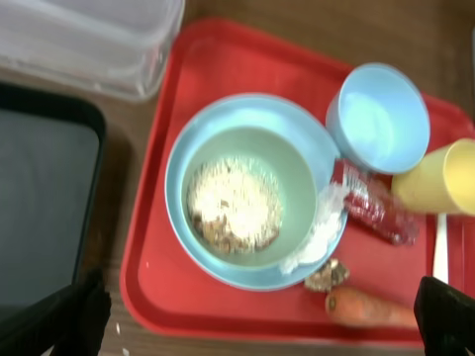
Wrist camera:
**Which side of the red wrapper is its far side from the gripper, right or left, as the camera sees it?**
Right.

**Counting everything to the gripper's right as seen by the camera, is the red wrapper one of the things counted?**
Yes.

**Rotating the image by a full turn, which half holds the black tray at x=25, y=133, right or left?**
Left.

